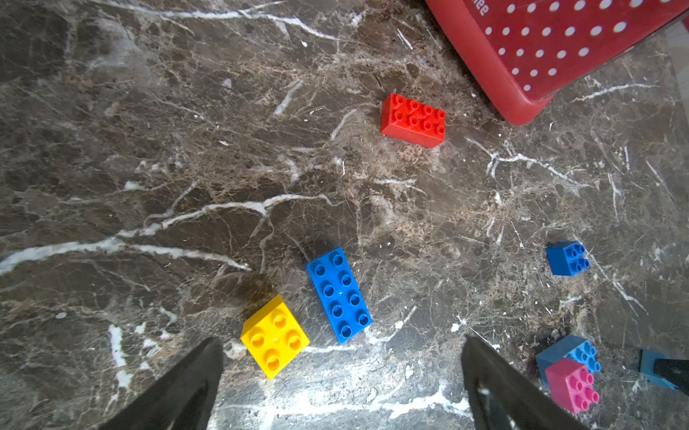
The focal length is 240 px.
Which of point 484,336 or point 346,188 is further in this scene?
point 484,336

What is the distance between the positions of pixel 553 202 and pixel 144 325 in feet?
1.461

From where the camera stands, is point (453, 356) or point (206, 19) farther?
point (453, 356)

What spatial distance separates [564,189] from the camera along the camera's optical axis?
1.063 feet

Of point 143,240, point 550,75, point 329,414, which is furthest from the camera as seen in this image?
point 550,75

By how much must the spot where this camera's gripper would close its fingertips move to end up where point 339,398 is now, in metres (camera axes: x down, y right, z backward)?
(0.090, -0.002, -0.103)

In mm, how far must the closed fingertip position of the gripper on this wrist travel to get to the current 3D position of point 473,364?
49

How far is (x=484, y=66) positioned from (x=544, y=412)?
0.303m

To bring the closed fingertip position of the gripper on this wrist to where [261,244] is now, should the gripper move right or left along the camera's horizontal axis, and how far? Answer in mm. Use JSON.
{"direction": "left", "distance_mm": 65}

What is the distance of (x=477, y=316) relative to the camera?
0.824 ft

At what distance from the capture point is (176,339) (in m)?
0.169

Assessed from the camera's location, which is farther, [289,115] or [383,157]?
[383,157]

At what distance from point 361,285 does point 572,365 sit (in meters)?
0.229

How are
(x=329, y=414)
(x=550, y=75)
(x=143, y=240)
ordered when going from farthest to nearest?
(x=550, y=75)
(x=329, y=414)
(x=143, y=240)

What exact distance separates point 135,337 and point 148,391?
13.3 centimetres

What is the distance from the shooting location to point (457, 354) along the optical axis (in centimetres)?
23.8

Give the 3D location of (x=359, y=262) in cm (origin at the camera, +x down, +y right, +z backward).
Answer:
(4.0, 1.6, -22.0)

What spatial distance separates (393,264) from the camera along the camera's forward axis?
9.04 inches

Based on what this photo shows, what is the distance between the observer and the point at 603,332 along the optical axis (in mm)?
310

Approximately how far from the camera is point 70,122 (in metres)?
0.167

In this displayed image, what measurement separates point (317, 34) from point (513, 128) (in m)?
0.262

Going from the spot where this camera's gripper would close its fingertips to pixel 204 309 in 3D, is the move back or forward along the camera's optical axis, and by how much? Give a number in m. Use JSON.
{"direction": "forward", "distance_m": 0.082}

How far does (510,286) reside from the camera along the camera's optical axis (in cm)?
27.1

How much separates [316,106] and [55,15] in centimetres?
19.4

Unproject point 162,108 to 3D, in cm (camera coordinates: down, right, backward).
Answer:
(-7.8, -13.9, -18.6)

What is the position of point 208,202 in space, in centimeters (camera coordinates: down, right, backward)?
(-1.0, -10.4, -18.7)

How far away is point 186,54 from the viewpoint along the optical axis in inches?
7.76
